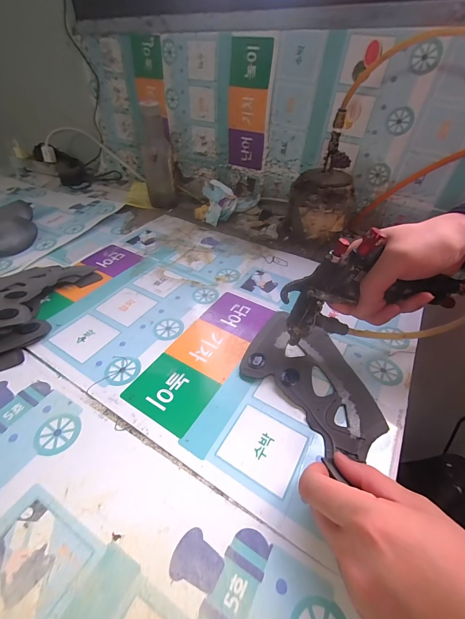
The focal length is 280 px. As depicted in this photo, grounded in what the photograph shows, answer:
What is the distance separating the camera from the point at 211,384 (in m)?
0.318

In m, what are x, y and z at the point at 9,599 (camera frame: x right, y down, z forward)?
(-0.149, 0.195, 0.189)

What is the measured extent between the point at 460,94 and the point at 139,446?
0.646 meters

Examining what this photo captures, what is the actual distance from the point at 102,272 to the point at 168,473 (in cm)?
34.3

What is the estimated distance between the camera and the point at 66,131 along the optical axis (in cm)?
85.2

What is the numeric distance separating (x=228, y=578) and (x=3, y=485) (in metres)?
0.199

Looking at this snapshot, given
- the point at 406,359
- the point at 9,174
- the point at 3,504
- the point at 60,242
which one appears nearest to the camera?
the point at 3,504

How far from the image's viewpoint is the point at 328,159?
471 millimetres

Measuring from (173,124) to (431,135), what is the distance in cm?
54.7

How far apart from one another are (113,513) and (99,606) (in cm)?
5.2

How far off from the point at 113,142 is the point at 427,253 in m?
0.895

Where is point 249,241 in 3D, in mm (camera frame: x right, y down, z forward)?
(33, -136, 564)

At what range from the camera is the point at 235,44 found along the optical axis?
531mm

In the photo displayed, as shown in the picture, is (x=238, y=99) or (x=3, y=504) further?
(x=238, y=99)

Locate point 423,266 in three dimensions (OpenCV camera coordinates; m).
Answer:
(0.162, -0.036, 0.240)

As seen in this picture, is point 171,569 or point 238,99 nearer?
point 171,569

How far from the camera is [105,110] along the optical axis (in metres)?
0.776

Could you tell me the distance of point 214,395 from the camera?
306mm

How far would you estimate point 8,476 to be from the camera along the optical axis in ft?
0.800

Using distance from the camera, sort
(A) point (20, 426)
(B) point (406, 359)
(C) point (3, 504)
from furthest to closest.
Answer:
(B) point (406, 359) > (A) point (20, 426) > (C) point (3, 504)

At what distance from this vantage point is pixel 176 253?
520mm

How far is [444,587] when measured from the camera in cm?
14.8
